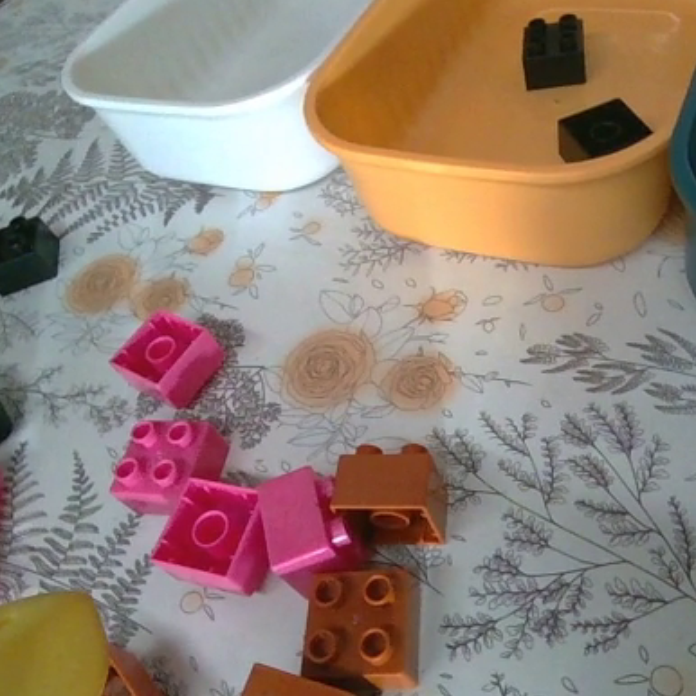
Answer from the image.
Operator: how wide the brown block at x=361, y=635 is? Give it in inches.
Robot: Somewhere near 1.3 inches.
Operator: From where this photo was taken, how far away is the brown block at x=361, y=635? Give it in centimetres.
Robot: About 20.4 centimetres from the camera.
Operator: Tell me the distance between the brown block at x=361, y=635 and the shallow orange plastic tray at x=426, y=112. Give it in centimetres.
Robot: roughly 27.3 centimetres
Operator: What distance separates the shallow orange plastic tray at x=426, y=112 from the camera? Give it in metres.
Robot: Looks like 0.376 metres.
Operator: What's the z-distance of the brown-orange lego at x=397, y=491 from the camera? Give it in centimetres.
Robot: 22.1 centimetres or so.
